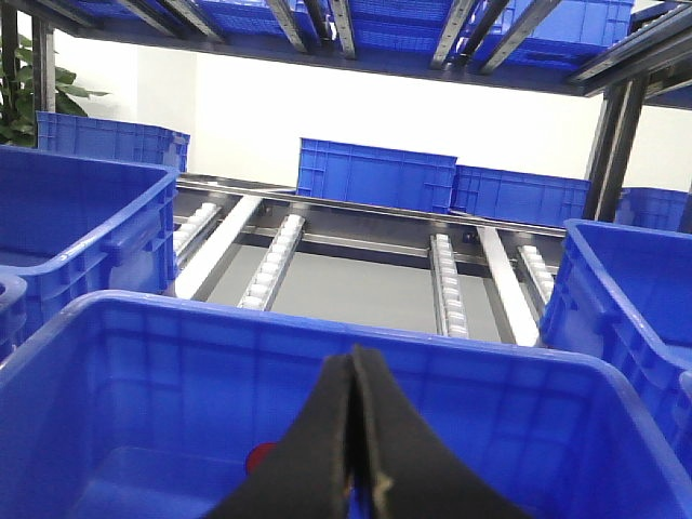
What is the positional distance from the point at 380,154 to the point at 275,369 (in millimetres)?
1088

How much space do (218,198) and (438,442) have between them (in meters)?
1.067

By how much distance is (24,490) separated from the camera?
36.3cm

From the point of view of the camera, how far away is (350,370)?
103 millimetres

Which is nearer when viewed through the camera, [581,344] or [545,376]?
[545,376]

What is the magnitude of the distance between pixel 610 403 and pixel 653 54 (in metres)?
1.407

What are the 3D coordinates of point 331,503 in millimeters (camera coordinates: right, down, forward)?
(-1, 30, 64)

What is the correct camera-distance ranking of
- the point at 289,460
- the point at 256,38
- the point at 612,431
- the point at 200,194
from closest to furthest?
the point at 289,460, the point at 612,431, the point at 200,194, the point at 256,38

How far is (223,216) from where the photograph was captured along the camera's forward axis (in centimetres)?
109.3

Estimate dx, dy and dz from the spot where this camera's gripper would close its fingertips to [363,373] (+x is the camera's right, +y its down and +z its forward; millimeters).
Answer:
(1, -8, -16)

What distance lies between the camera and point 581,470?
428mm

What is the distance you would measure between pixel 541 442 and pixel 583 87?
1836mm

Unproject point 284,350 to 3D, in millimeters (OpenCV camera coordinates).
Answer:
(-47, 84, 433)

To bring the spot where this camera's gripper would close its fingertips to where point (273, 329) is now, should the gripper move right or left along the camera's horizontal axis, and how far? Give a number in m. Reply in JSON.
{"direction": "left", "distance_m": 0.059}

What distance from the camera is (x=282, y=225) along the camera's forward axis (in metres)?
1.047

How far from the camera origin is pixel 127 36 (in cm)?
197.2

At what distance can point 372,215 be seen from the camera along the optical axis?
1.100 m

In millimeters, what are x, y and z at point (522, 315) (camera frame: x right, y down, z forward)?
(268, 101, 793)

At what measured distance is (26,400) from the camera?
1.162ft

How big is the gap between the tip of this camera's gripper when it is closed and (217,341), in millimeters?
339

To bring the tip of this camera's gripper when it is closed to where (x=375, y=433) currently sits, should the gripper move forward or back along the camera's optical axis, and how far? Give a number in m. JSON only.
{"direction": "back", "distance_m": 0.035}

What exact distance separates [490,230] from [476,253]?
55 mm

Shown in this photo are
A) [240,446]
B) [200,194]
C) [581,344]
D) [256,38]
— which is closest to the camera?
[240,446]

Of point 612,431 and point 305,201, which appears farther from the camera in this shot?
point 305,201

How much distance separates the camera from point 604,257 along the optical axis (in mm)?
733

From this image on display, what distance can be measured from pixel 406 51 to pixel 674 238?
1434 millimetres

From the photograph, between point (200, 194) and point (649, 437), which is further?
point (200, 194)
